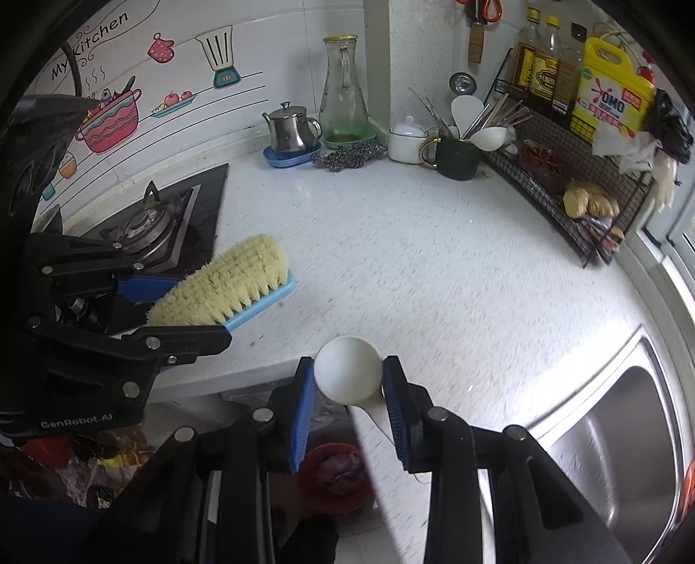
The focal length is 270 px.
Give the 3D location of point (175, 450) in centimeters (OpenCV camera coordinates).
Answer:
(-5.2, 4.5, 5.3)

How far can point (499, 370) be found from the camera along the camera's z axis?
209mm

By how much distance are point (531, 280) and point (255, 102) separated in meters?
0.631

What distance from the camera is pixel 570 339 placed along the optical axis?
0.217 meters

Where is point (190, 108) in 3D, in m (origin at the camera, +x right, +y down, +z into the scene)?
(-0.366, -0.427, 0.386)

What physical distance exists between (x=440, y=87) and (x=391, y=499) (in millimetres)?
638

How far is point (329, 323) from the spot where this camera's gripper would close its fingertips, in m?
0.124

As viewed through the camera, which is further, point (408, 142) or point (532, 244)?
point (408, 142)

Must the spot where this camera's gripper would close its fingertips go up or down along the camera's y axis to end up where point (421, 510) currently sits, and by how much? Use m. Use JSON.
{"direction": "down", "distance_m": 0.127}

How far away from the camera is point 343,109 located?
1.396 feet

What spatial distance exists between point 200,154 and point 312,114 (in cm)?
28.5

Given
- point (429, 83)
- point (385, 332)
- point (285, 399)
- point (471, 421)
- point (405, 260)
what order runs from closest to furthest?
1. point (285, 399)
2. point (471, 421)
3. point (385, 332)
4. point (405, 260)
5. point (429, 83)

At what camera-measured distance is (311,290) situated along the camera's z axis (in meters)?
0.275

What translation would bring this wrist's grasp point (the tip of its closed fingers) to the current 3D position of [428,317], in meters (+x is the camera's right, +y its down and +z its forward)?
(0.073, -0.016, 0.120)

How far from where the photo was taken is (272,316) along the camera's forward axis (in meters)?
0.257

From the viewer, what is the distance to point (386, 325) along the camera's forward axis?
246 millimetres

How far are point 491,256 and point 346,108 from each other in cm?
40.1

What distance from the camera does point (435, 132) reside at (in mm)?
399

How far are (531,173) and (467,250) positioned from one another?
10.30 inches

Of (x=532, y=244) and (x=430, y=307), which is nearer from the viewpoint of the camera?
(x=430, y=307)

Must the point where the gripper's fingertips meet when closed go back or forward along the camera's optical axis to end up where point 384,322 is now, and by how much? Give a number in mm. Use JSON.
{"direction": "forward", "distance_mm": 119}

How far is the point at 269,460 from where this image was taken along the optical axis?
0.060 metres

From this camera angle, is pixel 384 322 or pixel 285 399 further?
pixel 384 322

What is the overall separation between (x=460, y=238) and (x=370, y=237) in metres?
0.119

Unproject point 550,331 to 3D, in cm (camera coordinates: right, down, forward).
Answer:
(22.0, 3.9, 22.6)

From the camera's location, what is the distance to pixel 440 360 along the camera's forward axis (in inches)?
8.71

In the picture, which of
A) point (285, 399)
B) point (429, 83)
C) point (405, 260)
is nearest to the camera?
point (285, 399)
